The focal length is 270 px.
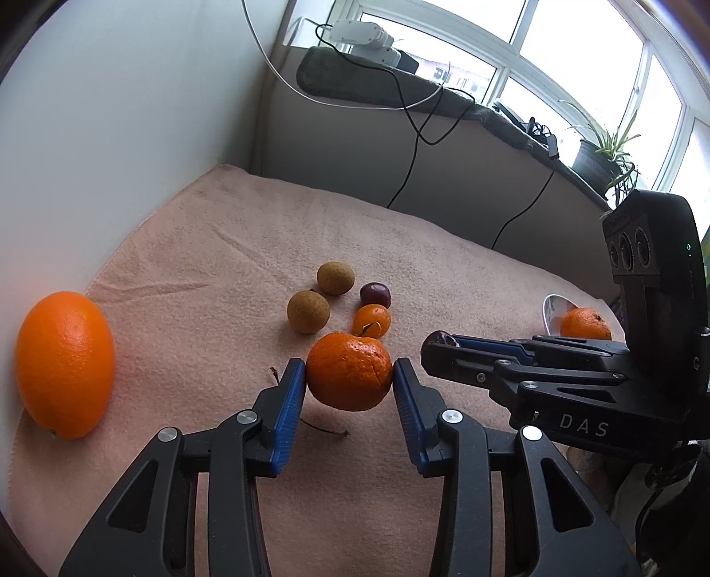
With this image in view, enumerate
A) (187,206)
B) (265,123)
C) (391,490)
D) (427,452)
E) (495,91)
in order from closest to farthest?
1. (427,452)
2. (391,490)
3. (187,206)
4. (265,123)
5. (495,91)

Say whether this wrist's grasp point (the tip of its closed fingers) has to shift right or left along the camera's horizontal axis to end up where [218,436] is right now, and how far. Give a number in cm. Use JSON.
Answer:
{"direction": "left", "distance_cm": 3.8}

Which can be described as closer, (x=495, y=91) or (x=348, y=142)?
(x=348, y=142)

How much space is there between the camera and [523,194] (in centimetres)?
42.7

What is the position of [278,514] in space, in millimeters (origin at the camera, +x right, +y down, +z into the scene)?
(-33, 101, 92)

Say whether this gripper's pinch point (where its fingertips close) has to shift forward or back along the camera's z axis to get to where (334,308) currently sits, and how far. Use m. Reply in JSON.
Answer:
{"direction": "forward", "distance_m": 0.066}

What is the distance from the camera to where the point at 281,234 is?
0.779ft

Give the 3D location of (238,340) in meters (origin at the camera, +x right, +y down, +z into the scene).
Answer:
(-0.067, 0.027, 0.153)

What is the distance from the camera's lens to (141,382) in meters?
0.112

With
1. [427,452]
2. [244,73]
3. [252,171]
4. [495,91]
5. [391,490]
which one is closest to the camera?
[427,452]

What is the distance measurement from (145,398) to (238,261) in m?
0.124

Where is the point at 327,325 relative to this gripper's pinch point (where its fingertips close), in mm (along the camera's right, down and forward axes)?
(-15, -14, 54)

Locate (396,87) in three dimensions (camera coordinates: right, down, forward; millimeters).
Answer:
(72, -321, 329)

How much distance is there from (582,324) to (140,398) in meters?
0.378

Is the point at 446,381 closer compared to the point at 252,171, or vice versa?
the point at 446,381

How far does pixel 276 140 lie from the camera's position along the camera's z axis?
0.402 m

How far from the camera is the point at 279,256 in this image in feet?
0.710

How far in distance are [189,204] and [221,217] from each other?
4.3 cm

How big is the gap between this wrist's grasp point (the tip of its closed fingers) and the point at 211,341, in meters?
0.084

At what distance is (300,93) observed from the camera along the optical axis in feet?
1.130

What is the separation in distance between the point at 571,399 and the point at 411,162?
43.1 cm

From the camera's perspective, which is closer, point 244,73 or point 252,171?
point 244,73

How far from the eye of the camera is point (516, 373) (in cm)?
9.8

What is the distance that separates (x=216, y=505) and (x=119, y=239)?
210mm

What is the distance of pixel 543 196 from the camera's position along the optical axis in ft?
1.394

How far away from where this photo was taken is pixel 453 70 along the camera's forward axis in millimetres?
826

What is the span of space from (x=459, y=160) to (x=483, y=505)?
0.480 meters
